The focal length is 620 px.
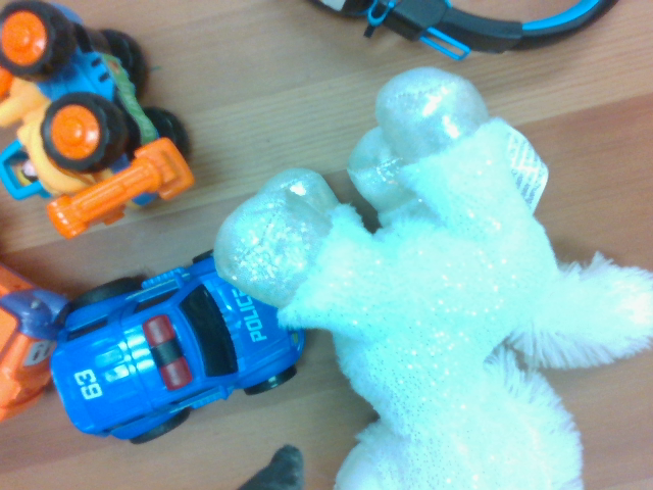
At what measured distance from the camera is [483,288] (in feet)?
0.69

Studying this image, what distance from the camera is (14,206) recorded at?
0.29 metres

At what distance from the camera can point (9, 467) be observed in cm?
29.8

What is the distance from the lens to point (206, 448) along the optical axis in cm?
29.5

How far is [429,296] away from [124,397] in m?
0.13

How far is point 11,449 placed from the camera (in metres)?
0.30

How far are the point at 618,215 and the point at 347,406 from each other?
149mm

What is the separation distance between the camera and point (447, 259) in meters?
0.21

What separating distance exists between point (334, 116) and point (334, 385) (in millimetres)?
126

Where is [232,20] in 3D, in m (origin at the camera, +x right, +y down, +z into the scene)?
(-0.043, -0.098, 0.282)

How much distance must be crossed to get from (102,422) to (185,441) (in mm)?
57

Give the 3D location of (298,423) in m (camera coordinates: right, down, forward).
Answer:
(-0.014, 0.088, 0.294)

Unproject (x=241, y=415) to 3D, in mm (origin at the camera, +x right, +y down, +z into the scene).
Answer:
(-41, 84, 295)

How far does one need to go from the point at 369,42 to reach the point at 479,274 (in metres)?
0.12

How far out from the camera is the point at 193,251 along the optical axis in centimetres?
28.8

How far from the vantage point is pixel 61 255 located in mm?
292

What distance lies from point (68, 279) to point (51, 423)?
7.0 centimetres

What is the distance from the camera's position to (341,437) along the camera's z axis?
29.4cm
